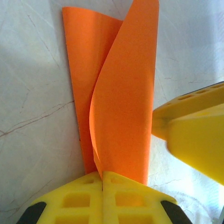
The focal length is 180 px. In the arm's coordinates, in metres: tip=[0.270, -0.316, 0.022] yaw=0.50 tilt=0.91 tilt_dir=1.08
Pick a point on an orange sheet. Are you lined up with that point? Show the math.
Orange sheet: pixel (121, 107)
Where the gripper would land, going straight down: (94, 179)
Gap right in the image ≈ 0.008 m
Gap up in the image ≈ 0.038 m
Image right, in the arm's axes = (cos(yaw), sin(yaw)) = (cos(0.50), sin(0.50)) = (0.878, 0.479)
Image up, in the arm's axes = (-sin(yaw), cos(yaw)) = (-0.479, 0.878)
Move = gap right * image right + gap up * image up = 0.008 * (0.878, 0.479) + 0.038 * (-0.479, 0.878) = (-0.011, 0.037) m
Goal = tip + move = (0.270, -0.316) + (-0.011, 0.037) = (0.259, -0.279) m
Length of the move = sqrt((-0.011)^2 + 0.037^2) = 0.039 m
Lined up (within 0.02 m)? 0.039 >= 0.02, so no
